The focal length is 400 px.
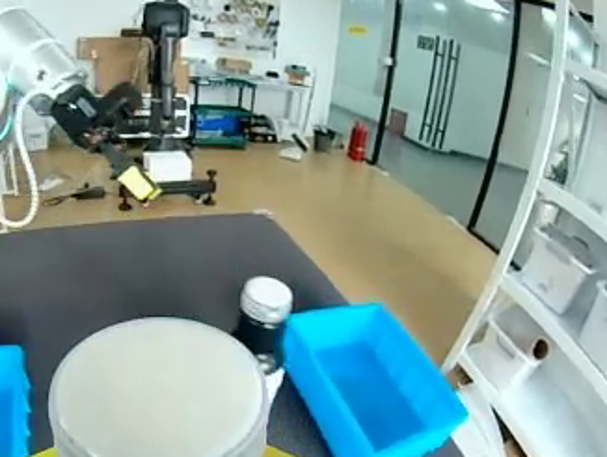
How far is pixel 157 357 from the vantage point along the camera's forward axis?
3.34 inches

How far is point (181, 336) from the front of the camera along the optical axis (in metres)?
0.093

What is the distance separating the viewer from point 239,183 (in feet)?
10.700

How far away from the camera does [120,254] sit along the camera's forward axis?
0.659m

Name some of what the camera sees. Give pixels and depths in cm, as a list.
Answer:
- dark bottle (261, 316): 32.0 cm

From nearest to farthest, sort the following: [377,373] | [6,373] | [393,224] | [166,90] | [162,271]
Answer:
[6,373]
[377,373]
[162,271]
[166,90]
[393,224]

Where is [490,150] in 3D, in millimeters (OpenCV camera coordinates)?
(1800, -782, 3374)

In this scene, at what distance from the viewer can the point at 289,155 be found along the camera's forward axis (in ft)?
13.759

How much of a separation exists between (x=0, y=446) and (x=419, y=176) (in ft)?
14.112

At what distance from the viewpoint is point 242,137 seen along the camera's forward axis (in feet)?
13.926

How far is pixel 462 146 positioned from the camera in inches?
144.14

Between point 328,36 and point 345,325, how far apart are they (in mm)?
5119

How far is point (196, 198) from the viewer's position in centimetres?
281.0

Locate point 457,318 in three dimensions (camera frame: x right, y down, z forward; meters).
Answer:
(0.964, 0.482, 2.244)

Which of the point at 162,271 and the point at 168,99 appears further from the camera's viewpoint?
the point at 168,99

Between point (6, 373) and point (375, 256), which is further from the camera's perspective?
point (375, 256)

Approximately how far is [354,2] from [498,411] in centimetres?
481.0

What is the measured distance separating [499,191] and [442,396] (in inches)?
132.68
